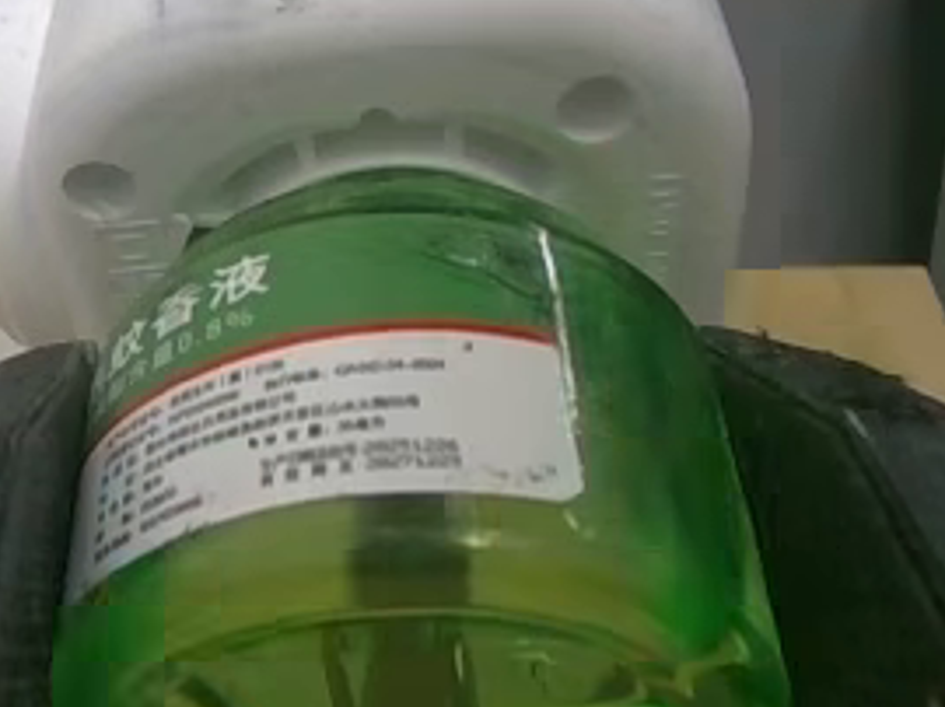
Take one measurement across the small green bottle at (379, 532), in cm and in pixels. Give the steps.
Actual span ~ 3.6 cm
Edges: (78, 532), (750, 532)
Span in the image = 750 - 78 = 672 px
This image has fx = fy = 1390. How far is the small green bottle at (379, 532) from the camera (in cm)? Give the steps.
Depth = focal length * actual span / span in the image = 1390 * 3.6 / 672 = 7.4 cm
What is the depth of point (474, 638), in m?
0.069
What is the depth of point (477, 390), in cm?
7.6
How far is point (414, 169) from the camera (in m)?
0.088
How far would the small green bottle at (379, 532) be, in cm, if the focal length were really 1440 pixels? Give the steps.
Depth = focal length * actual span / span in the image = 1440 * 3.6 / 672 = 7.7 cm
